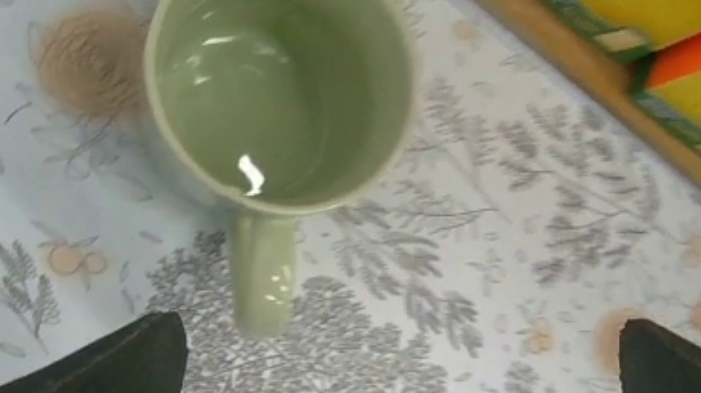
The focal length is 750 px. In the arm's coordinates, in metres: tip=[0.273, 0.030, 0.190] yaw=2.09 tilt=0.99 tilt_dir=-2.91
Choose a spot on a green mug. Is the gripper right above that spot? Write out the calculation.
Green mug: pixel (280, 67)
Where the gripper would land: (275, 314)
Offset right in the picture: about 0.016 m
Offset up in the picture: about 0.102 m
Picture right, in the arm's axes = (cos(yaw), sin(yaw)) = (cos(2.09), sin(2.09)) = (-0.496, 0.868)
Picture up, in the arm's axes = (-sin(yaw), cos(yaw)) = (-0.868, -0.496)
Move = offset right * picture right + offset up * picture up = 0.016 * (-0.496, 0.868) + 0.102 * (-0.868, -0.496) = (-0.096, -0.037) m
New position = tip + move = (0.273, 0.030) + (-0.096, -0.037) = (0.177, -0.007) m
Distance to move = sqrt((-0.096)^2 + (-0.037)^2) = 0.103 m
Lined up (within 0.02 m)? 0.103 >= 0.02, so no
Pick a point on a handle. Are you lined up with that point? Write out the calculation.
Handle: pixel (263, 240)
Where the gripper would land: (275, 314)
Offset right in the picture: about -0.005 m
Offset up in the picture: about 0.024 m
Picture right, in the arm's axes = (cos(yaw), sin(yaw)) = (cos(2.09), sin(2.09)) = (-0.496, 0.868)
Picture up, in the arm's axes = (-sin(yaw), cos(yaw)) = (-0.868, -0.496)
Move = offset right * picture right + offset up * picture up = -0.005 * (-0.496, 0.868) + 0.024 * (-0.868, -0.496) = (-0.018, -0.016) m
New position = tip + move = (0.273, 0.030) + (-0.018, -0.016) = (0.255, 0.014) m
Distance to move = sqrt((-0.018)^2 + (-0.016)^2) = 0.024 m
Lined up (within 0.02 m)? 0.024 >= 0.02, so no
